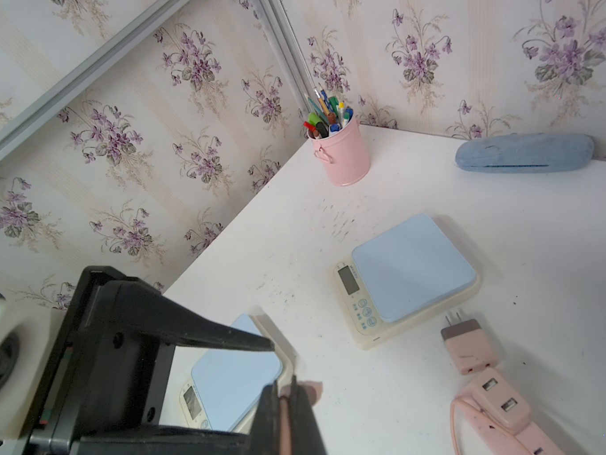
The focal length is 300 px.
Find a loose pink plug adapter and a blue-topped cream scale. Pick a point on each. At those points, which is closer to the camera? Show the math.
Loose pink plug adapter: pixel (468, 344), depth ≈ 32.7 cm
Blue-topped cream scale: pixel (405, 272), depth ≈ 40.4 cm
Comparison: 32.7 < 40.4
Closer: loose pink plug adapter
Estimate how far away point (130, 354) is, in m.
0.155
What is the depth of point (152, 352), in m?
0.178
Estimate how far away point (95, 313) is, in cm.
14.6
